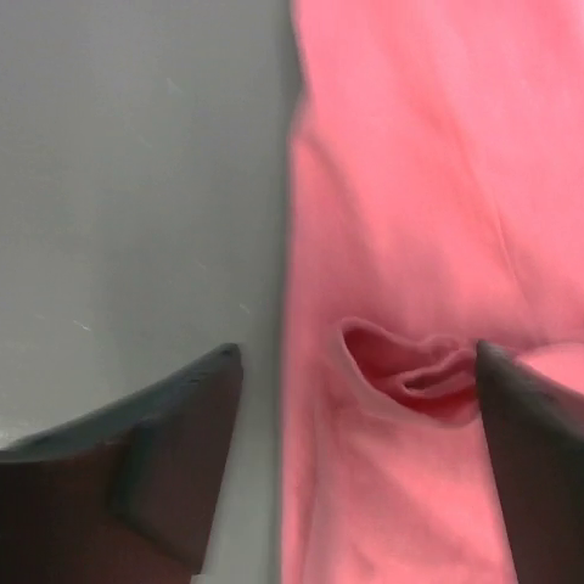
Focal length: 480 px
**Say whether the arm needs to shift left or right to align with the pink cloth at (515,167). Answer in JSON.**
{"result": "right"}

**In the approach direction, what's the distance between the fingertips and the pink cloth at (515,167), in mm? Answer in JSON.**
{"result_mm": 93}

